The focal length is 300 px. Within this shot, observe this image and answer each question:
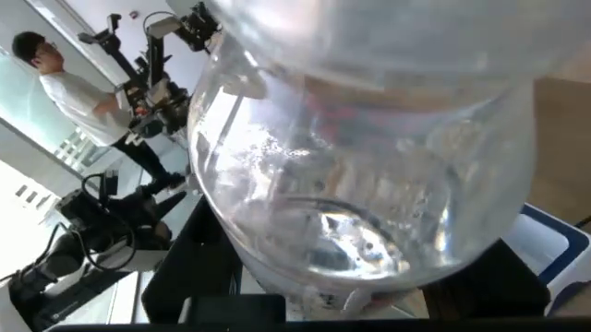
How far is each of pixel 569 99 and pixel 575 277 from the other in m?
0.358

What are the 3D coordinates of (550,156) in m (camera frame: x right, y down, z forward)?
(0.395, -0.019, 0.460)

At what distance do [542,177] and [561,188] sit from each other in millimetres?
31

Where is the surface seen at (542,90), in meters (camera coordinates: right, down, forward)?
(0.464, -0.145, 0.556)

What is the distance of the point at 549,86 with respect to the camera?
55.5 cm

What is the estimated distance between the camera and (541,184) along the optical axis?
43.7 centimetres

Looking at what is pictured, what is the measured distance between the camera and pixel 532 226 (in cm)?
34.4

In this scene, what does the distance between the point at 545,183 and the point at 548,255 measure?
0.552ft

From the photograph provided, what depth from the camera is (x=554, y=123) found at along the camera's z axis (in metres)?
0.497

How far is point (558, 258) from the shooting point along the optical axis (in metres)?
0.309

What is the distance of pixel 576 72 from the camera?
0.507 m

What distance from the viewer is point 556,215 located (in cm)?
39.8

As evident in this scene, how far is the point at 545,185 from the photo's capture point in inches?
17.03

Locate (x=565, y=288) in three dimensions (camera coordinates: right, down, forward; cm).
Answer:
(28.3, 12.4, 31.2)

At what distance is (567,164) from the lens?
436 millimetres
